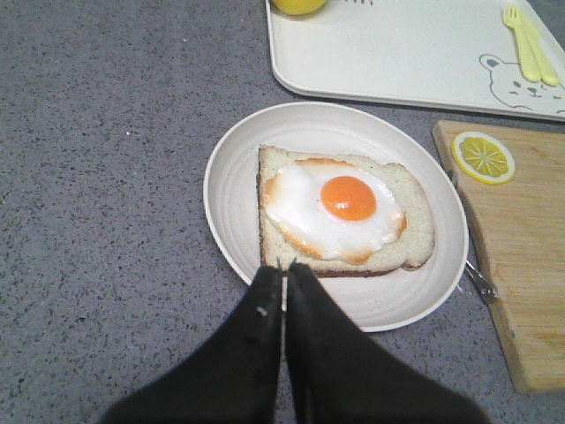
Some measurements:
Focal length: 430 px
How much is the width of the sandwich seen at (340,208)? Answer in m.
The real width of the sandwich seen at (340,208) is roughly 0.135 m.
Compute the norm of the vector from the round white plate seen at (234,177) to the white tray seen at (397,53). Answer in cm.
Between the round white plate seen at (234,177) and the white tray seen at (397,53), the distance is 27.2 cm.
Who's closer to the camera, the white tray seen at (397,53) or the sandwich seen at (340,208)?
In the depth comparison of the white tray seen at (397,53) and the sandwich seen at (340,208), the closer one is the sandwich.
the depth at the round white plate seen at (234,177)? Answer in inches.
Seen from the camera, the round white plate seen at (234,177) lies at a depth of 13.2 in.
